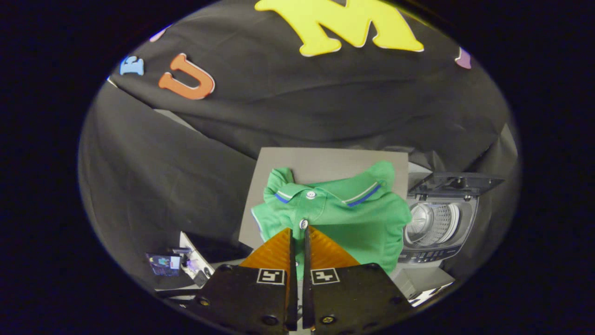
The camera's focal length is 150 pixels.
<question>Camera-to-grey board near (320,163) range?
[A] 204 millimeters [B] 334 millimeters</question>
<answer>[B] 334 millimeters</answer>
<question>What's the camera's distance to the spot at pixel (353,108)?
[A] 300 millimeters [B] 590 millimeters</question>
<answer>[B] 590 millimeters</answer>
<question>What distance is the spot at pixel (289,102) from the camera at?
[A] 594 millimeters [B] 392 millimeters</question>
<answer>[A] 594 millimeters</answer>
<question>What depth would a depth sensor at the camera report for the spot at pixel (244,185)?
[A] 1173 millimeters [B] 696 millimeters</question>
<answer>[A] 1173 millimeters</answer>
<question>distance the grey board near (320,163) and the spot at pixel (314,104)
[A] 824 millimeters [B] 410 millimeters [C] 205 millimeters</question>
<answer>[B] 410 millimeters</answer>
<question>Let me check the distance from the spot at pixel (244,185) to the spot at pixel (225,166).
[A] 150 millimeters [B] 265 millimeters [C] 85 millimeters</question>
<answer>[B] 265 millimeters</answer>
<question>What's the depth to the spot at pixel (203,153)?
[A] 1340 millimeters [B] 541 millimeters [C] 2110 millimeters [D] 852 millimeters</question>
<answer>[D] 852 millimeters</answer>
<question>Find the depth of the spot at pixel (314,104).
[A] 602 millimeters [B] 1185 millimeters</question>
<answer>[A] 602 millimeters</answer>
